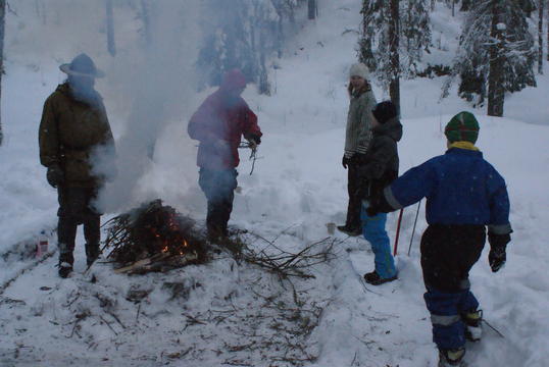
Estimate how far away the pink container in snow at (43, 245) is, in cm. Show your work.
Opposite edges: (41, 234), (41, 257)
Actual size ≈ 27.5 cm
Apparent size = 257 − 234 = 23 px
Focal length ≈ 420 px
Depth = focal length × actual size / apparent size = 420 × 27.5 / 23 = 502.2 cm
